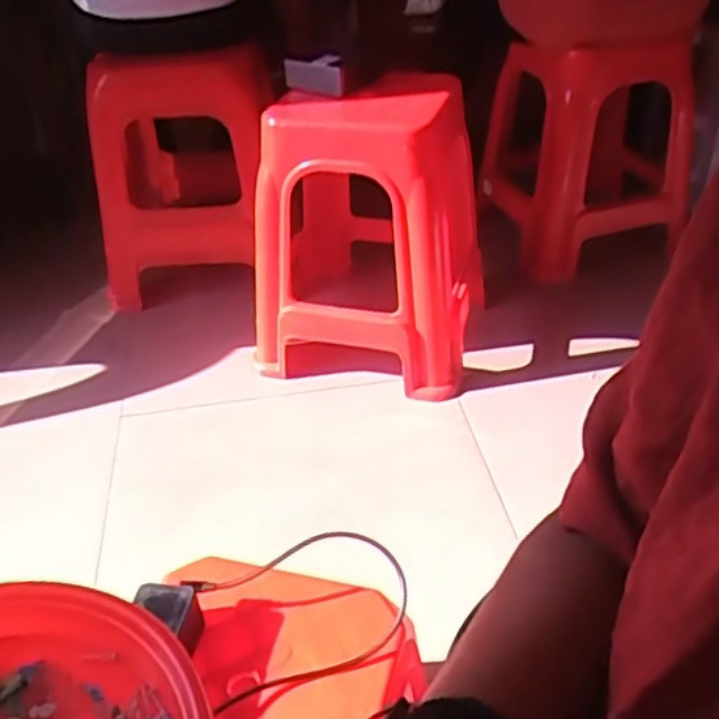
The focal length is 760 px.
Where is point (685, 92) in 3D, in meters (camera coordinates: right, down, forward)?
(0.671, -0.550, 1.571)

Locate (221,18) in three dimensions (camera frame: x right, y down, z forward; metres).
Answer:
(-0.250, -0.617, 1.384)

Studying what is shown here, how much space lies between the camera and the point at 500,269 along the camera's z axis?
1.656 m

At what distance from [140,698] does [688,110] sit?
64.15 inches

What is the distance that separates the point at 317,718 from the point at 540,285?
1.251 meters

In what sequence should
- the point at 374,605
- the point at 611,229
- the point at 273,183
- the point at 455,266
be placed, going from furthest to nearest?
the point at 611,229, the point at 455,266, the point at 273,183, the point at 374,605

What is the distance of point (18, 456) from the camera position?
1433 mm

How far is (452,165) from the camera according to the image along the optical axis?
1.368m

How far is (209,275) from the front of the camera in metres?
1.721

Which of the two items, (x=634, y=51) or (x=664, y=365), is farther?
(x=634, y=51)

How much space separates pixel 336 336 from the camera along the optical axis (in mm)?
1386

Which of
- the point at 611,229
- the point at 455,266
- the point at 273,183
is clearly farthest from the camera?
the point at 611,229

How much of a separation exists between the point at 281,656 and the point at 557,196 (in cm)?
126.9

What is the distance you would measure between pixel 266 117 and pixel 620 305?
92.9 centimetres

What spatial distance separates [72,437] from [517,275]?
0.974m

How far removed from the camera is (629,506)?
34.2 cm

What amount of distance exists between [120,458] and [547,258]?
0.987 meters

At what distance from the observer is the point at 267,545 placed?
1156 millimetres

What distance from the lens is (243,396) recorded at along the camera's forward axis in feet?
4.677

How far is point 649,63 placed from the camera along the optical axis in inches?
59.29

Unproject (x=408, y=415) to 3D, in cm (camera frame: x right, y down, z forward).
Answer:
(8.8, 9.9, 136.7)

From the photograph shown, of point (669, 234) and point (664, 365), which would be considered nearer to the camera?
point (664, 365)

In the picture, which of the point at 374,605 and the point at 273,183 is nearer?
the point at 374,605
